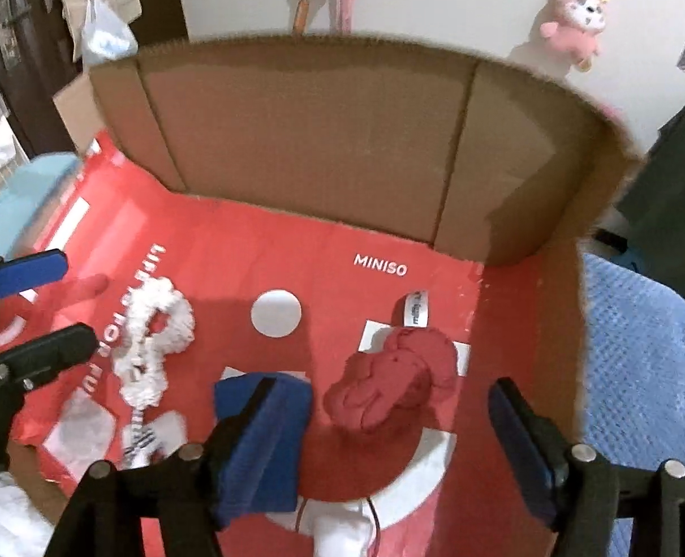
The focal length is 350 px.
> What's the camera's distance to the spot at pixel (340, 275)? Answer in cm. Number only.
22.6
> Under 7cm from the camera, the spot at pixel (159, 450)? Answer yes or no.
No.
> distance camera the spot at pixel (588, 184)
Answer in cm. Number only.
13.4
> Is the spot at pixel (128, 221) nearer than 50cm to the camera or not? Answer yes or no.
Yes.
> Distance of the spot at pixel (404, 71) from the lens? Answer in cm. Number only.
13.7
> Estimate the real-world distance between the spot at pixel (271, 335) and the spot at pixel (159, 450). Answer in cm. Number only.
9.9
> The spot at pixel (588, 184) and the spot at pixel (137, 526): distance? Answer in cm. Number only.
21.6
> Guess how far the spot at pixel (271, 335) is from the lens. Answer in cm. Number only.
20.6
